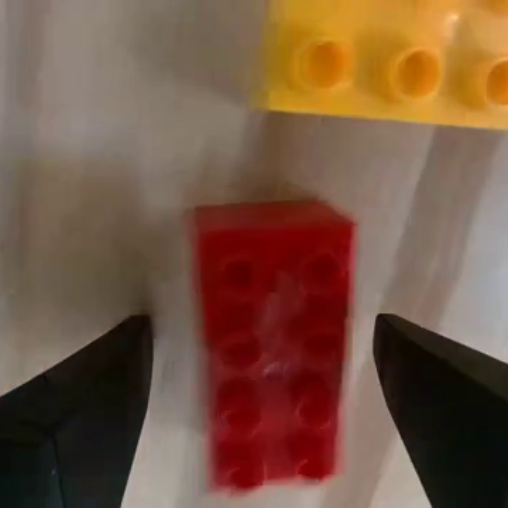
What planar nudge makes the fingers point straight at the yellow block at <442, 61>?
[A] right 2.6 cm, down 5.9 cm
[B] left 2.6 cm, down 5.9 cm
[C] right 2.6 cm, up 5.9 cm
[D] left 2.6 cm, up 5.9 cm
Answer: [C]
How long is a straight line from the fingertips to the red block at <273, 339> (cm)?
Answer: 1.5 cm
